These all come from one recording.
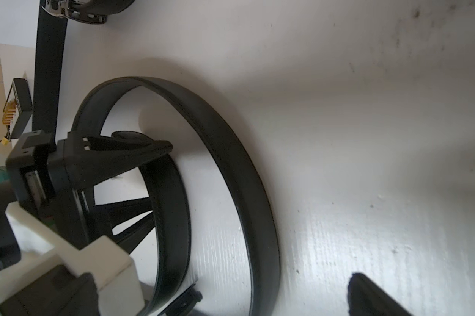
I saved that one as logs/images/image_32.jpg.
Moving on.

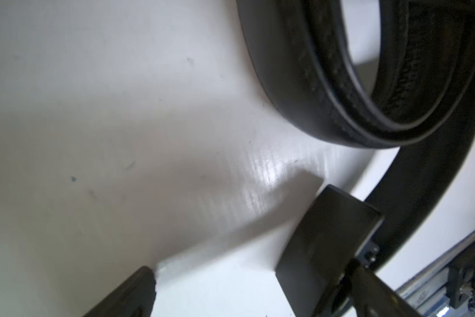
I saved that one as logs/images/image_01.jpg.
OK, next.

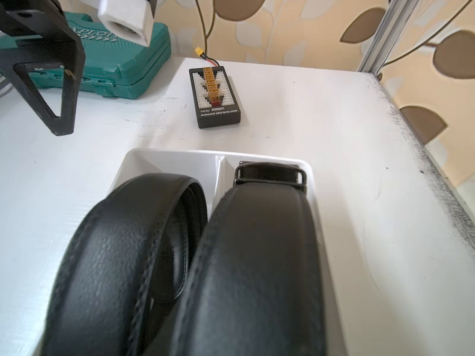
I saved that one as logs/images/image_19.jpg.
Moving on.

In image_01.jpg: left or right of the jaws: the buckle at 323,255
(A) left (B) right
(B)
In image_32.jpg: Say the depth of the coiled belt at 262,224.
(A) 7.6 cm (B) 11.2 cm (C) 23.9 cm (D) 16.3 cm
(D)
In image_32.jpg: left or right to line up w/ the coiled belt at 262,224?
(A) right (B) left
(A)
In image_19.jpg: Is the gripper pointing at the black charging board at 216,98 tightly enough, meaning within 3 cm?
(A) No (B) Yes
(A)
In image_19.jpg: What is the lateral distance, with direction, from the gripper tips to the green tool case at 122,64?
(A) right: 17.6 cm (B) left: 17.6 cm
(B)
